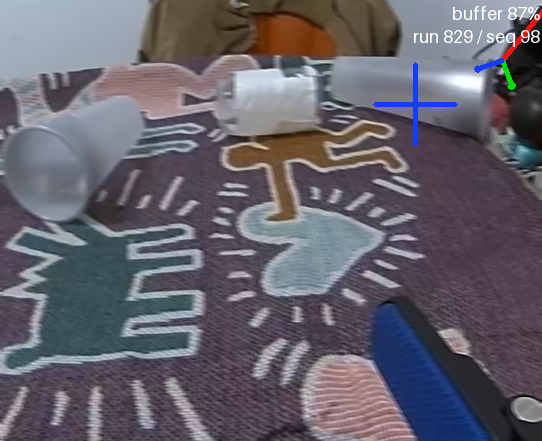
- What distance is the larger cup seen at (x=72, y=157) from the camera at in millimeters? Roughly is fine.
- 360 mm
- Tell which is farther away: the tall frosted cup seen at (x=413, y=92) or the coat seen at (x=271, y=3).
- the coat
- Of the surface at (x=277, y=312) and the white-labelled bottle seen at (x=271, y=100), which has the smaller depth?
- the surface at (x=277, y=312)
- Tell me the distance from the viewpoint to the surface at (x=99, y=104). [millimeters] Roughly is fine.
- 454 mm
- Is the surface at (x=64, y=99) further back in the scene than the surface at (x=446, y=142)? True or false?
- true
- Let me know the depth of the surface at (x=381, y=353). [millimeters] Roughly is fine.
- 116 mm
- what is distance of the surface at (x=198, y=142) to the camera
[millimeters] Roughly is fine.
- 505 mm
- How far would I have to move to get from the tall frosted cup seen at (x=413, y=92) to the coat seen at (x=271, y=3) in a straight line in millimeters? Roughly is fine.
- 704 mm
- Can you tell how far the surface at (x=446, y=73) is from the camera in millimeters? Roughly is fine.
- 481 mm
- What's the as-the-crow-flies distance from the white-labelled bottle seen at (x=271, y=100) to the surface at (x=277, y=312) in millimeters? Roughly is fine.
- 240 mm
